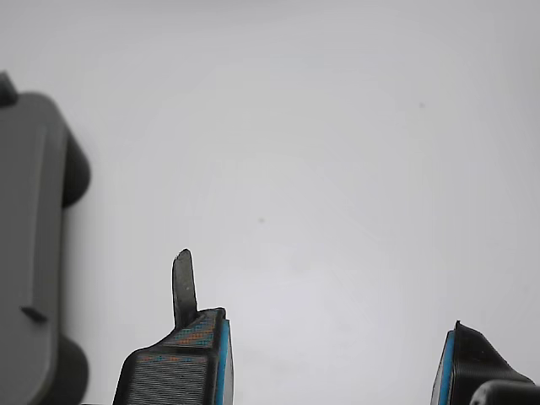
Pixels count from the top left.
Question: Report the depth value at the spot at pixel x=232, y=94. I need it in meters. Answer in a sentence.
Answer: In this image, the depth of the spot at pixel x=232, y=94 is roughly 0.34 m.

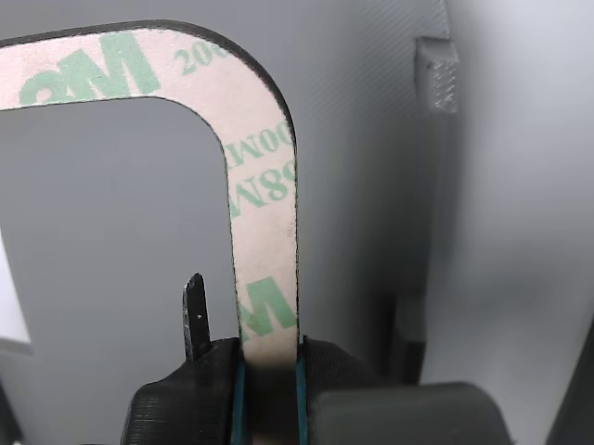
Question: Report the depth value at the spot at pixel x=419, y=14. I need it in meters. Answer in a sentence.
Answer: In this image, the depth of the spot at pixel x=419, y=14 is roughly 0.14 m.

